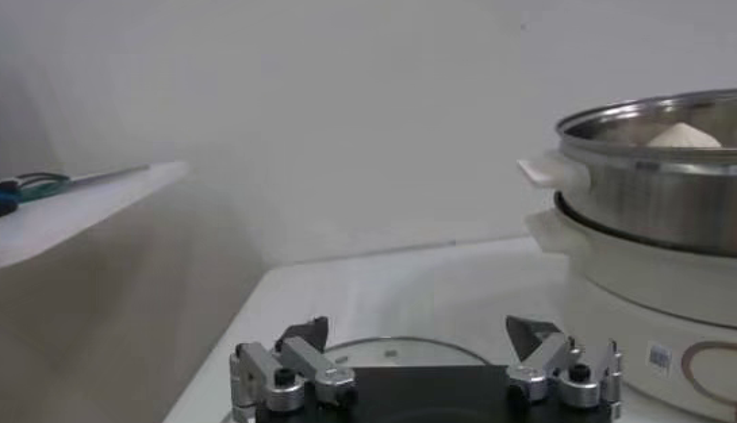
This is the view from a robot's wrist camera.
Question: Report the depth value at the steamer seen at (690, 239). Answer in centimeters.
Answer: 28.8 centimeters.

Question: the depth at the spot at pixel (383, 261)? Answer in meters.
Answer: 0.725 meters.

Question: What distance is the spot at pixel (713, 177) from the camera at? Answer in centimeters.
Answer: 26.6 centimeters.

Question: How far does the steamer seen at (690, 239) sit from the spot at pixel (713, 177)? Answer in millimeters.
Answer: 46 millimeters.

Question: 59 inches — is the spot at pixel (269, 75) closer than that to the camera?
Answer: Yep.

